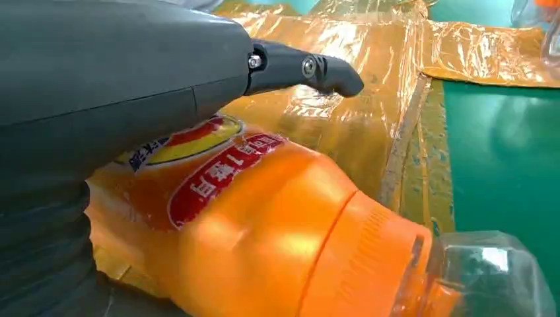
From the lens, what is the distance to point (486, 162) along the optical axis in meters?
0.137

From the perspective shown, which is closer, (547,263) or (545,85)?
(547,263)

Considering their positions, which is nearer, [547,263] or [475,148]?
[547,263]

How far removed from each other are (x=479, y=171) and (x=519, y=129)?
4.1 centimetres

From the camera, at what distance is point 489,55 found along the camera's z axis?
0.196 metres

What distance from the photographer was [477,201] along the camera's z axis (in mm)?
124

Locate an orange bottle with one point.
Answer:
[264,224]

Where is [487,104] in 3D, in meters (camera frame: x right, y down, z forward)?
(0.119, -0.032, 0.164)

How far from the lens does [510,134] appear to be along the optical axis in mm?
148

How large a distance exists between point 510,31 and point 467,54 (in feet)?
0.163

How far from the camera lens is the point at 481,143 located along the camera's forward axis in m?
0.145

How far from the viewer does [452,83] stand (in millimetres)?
179

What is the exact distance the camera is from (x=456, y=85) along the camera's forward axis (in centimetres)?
17.8

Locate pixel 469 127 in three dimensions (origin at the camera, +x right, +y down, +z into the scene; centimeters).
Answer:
(10.1, -1.8, 15.3)

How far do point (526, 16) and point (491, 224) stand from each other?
0.203 metres

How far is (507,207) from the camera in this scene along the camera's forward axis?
0.395 ft

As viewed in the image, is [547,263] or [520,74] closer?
[547,263]

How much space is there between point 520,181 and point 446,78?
0.082m
